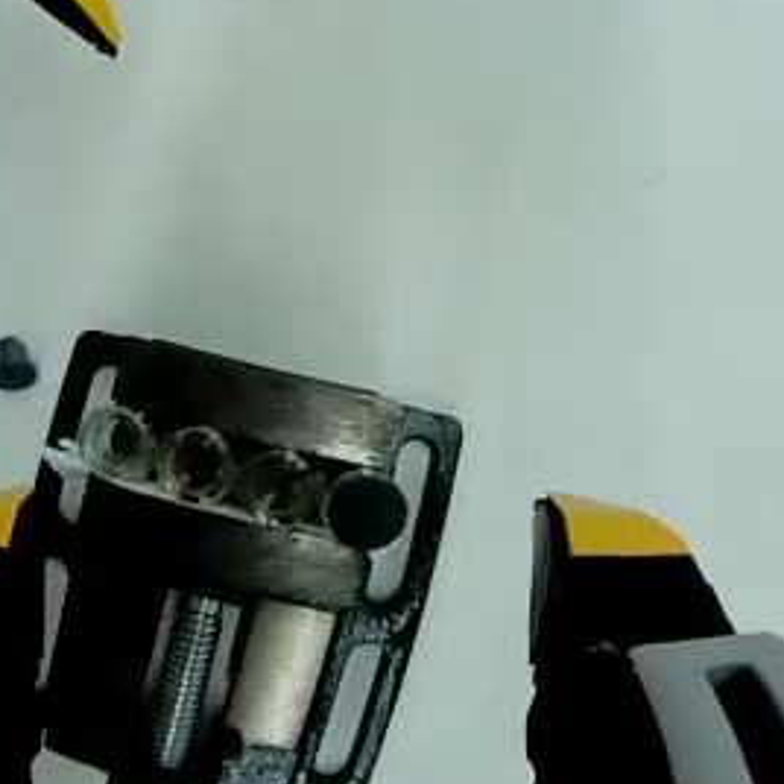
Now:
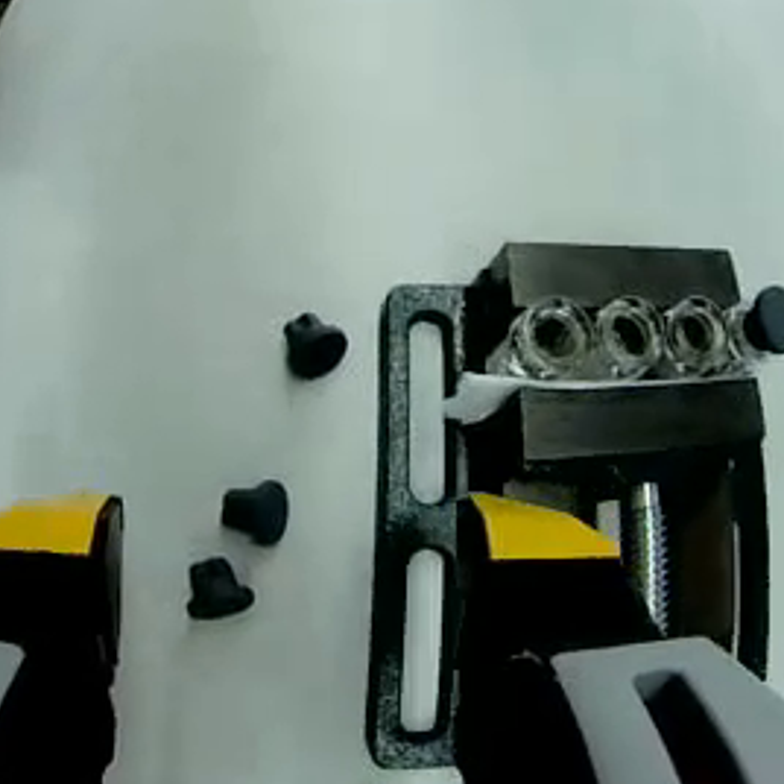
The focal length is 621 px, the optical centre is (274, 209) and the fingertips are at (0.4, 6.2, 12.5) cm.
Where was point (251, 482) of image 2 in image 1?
out of view
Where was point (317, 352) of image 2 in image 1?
[5, 374]
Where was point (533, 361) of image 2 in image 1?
[104, 452]
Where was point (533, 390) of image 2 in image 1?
[95, 478]
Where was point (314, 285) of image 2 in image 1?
[32, 310]
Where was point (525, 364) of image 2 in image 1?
[97, 452]
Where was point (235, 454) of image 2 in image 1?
out of view
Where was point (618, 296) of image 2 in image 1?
[199, 424]
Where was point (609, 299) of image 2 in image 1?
[190, 424]
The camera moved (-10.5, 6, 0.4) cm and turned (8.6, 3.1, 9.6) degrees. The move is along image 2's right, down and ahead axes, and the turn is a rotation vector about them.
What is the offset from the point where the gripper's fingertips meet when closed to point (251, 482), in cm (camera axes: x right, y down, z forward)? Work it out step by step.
In image 1: out of view, so can't triangulate
Depth ≈ 16.9 cm
Right of the camera ≈ -0.7 cm
Down from the camera ≈ 8.0 cm
Offset = (right, down, depth) - fingertips = (-0.7, 8.0, 16.9) - (0.4, 6.2, 12.5) = (-1.1, 1.8, 4.4) cm
Between the fingers? no
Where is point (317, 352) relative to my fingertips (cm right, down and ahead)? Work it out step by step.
In image 1: (5, 374)
Lens distortion: too large to triangulate
Depth ≈ 17.8 cm
Right of the camera = (x - centre x) × depth / focal length = (317 - 274) × 17.8 / 621 = 1.2 cm
Down from the camera = (y - centre y) × depth / focal length = (352 - 209) × 17.8 / 621 = 4.1 cm
Offset = (right, down, depth) - fingertips = (1.2, 4.1, 17.8) - (0.4, 6.2, 12.5) = (0.8, -2.1, 5.3) cm
Between the fingers? no
